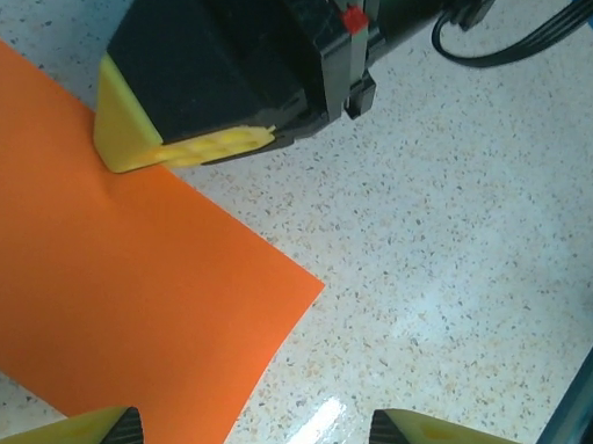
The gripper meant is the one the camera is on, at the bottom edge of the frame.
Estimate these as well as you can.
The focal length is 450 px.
Question: What is the distance between the camera and the orange paper sheet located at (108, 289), in centimeters? Round it. Use a full sentence.
Answer: From the look of it, the orange paper sheet is 18 cm from the camera.

Question: Relative to the gripper, how far over to the left or right is the orange paper sheet, in centimeters? Round it. Use a full sentence.
Answer: The sideways correction needed to align the end effector with the orange paper sheet is 6 cm to the left.

